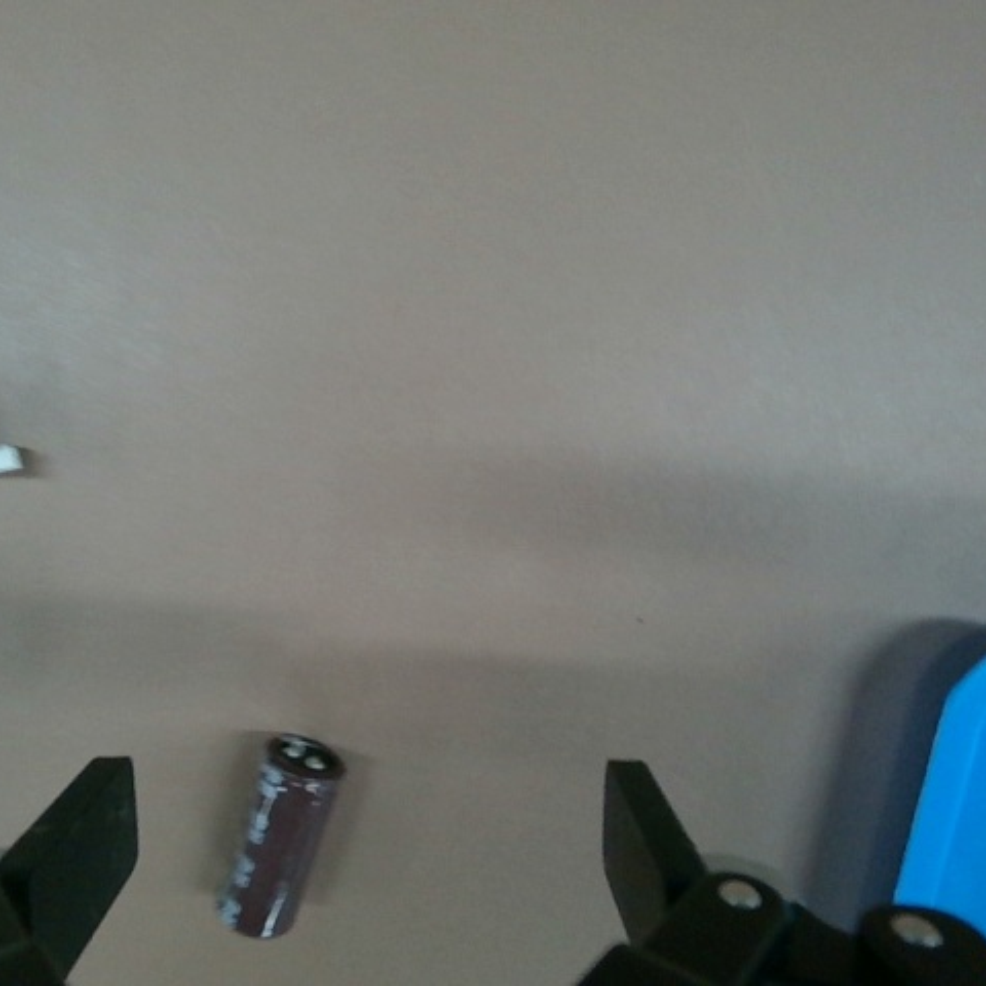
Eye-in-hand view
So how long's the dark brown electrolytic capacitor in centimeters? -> Approx. 6.7 centimetres
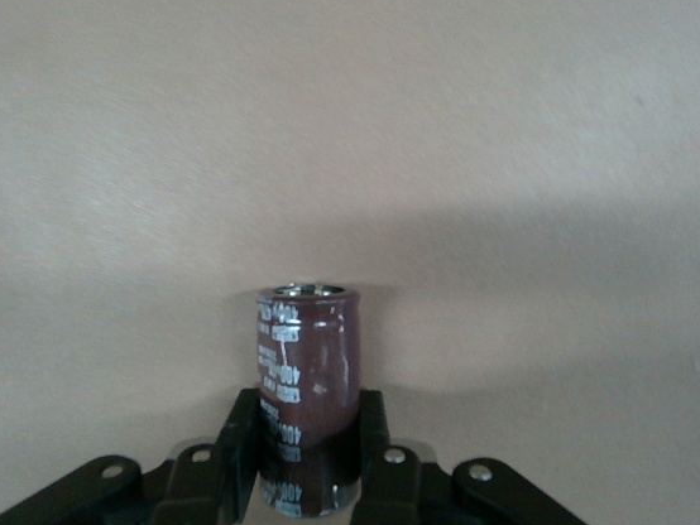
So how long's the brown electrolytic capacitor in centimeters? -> Approx. 6.6 centimetres
